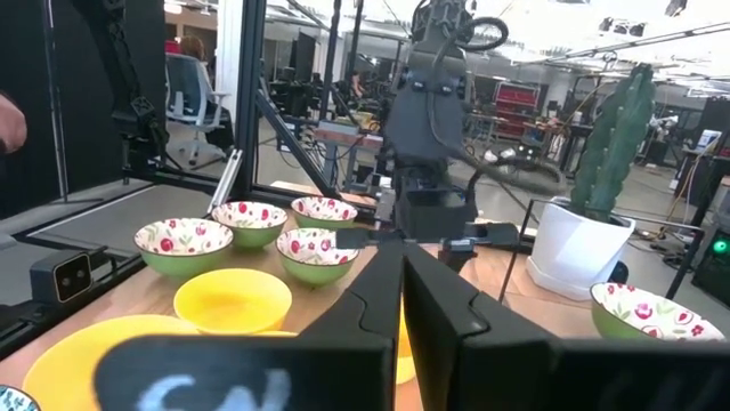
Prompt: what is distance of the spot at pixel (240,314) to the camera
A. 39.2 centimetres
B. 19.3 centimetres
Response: A

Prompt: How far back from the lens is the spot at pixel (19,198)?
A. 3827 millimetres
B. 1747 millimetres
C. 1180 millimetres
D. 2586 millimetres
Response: B

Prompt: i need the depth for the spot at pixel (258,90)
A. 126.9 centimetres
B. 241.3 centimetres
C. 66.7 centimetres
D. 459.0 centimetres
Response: C

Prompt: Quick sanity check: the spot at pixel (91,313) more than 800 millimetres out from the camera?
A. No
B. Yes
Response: A

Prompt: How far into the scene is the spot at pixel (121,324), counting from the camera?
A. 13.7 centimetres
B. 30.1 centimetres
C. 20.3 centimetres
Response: B

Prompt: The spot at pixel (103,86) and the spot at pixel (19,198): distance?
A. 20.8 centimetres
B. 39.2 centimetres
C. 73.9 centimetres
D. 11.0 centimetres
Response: C

